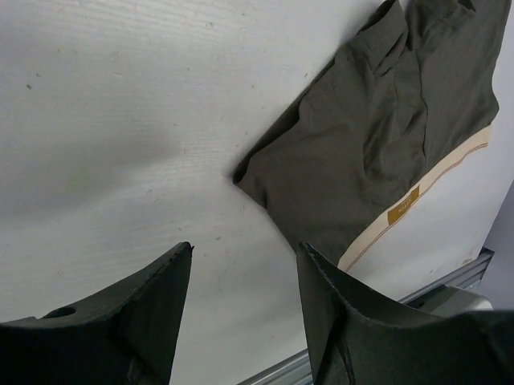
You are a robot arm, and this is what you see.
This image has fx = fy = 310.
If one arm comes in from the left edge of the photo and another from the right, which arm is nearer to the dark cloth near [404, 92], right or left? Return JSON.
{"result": "right"}

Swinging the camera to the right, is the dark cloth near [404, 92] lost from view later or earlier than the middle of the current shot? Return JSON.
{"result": "later"}

